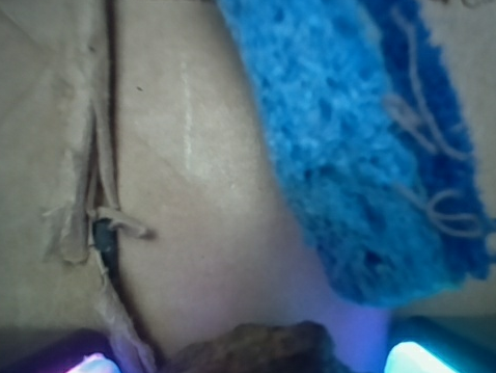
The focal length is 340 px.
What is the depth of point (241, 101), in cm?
6.2
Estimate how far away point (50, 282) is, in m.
0.065
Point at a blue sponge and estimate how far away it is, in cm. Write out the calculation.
Location: (368, 139)
Endpoints: (270, 154), (453, 92)
Size in the image = √((453 − 270)² + (154 − 92)²) = 193 px
True size ≈ 2.2 cm
Distance from the camera = focal length × true size / size in the image = 340 × 2.2 / 193 = 3.9 cm
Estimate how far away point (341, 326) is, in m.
0.062
